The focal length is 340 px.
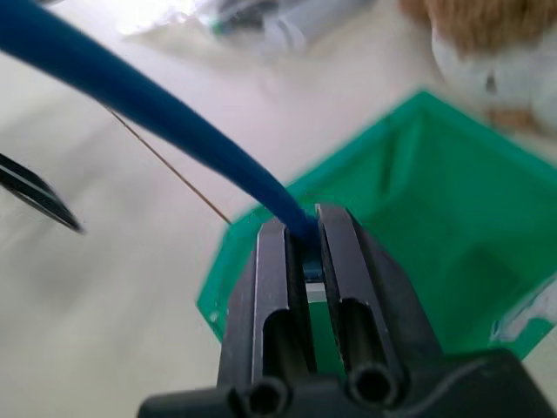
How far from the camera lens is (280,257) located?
0.074 m

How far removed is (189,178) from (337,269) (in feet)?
0.882

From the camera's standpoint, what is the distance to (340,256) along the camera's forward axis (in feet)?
0.232

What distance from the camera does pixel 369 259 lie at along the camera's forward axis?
0.070m

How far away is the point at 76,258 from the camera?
285 millimetres

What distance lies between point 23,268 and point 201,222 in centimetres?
15.5

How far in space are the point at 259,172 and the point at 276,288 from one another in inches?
0.89

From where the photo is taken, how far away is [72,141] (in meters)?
0.369

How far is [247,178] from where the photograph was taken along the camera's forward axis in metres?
0.065

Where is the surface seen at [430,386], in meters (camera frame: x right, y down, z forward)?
(0.022, 0.025, 0.049)

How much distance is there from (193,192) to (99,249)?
0.302 feet

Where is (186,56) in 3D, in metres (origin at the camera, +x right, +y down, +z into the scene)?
(-0.104, -0.183, 0.409)

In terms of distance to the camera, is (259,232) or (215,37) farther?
(215,37)

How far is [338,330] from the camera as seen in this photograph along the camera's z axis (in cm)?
6.5

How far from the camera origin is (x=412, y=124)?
205 millimetres

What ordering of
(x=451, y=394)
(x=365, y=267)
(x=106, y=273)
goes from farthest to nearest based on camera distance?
(x=106, y=273) → (x=365, y=267) → (x=451, y=394)

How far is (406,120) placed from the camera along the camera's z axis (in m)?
0.203

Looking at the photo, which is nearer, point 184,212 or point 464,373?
point 464,373

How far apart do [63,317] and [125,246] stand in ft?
0.226

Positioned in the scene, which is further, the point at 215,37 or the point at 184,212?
the point at 215,37

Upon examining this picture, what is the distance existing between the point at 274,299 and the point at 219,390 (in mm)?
18

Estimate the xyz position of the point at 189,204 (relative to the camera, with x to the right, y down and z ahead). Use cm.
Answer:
(-7.5, -0.4, 30.4)

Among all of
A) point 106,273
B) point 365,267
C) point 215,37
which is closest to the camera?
point 365,267
